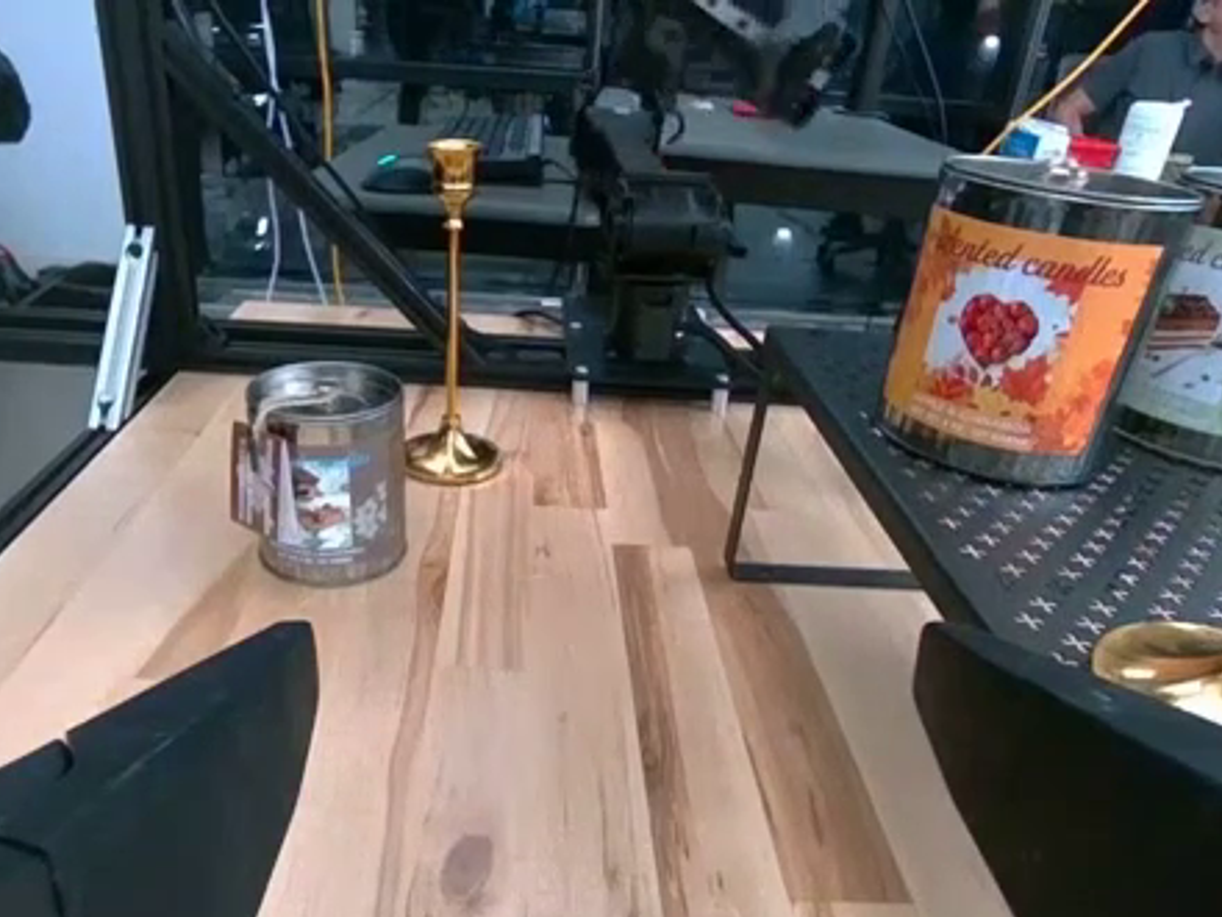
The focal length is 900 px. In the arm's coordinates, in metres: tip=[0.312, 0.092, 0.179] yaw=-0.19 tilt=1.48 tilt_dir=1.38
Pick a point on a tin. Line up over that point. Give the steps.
Tin: at (326, 473)
Spot straight below the gripper: below the picture
Offset right in the picture ≈ -0.113 m
Offset up in the picture ≈ 0.292 m
Picture right, in the arm's axes = (cos(yaw), sin(yaw)) = (cos(-0.19), sin(-0.19)) = (0.982, -0.189)
Picture up, in the arm's axes = (-sin(yaw), cos(yaw)) = (0.189, 0.982)
Move = offset right × picture right + offset up × picture up = -0.113 × (0.982, -0.189) + 0.292 × (0.189, 0.982) = (-0.056, 0.308) m
Target = tip + move = (0.312, 0.092) + (-0.056, 0.308) = (0.256, 0.400) m
Length of the move = √((-0.056)² + 0.308²) = 0.313 m
Lined up before moving (within 0.02 m)? 0.313 ≥ 0.02, so no
